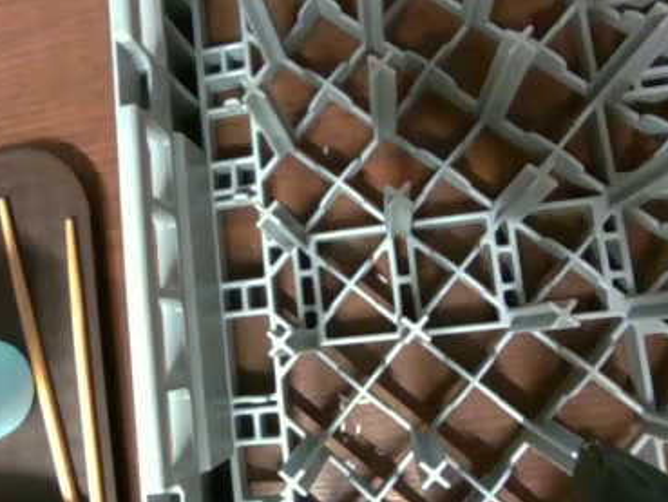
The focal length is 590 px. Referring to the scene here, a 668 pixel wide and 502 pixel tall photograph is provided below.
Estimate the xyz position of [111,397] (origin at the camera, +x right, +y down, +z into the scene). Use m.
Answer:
(-0.126, 0.083, 0.318)

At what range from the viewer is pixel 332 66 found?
1.097 ft

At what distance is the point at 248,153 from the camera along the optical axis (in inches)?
12.83

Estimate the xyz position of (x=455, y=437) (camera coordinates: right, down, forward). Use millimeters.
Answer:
(60, 94, 298)

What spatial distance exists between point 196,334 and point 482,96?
17.9 cm

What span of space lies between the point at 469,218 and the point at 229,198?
12.5 centimetres

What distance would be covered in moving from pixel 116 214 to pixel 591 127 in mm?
258

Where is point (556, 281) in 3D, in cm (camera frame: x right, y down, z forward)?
(10.6, 1.5, 29.4)

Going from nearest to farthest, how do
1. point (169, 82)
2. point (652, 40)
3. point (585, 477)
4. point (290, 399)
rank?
point (585, 477), point (652, 40), point (169, 82), point (290, 399)

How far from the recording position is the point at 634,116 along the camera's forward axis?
0.304 m

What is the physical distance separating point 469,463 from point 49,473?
0.757ft

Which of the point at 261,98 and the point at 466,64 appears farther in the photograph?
the point at 466,64

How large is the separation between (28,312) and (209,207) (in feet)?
0.421

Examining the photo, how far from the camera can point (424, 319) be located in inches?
11.65

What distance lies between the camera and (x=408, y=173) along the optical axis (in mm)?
320

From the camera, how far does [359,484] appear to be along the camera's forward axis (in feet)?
0.955

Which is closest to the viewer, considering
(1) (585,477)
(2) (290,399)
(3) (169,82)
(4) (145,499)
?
(1) (585,477)

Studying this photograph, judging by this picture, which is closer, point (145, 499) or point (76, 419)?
point (145, 499)

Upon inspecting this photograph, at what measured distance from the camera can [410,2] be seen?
332 mm

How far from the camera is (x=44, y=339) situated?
32.4cm

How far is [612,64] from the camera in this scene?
288mm

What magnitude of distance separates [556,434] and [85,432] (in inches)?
9.63
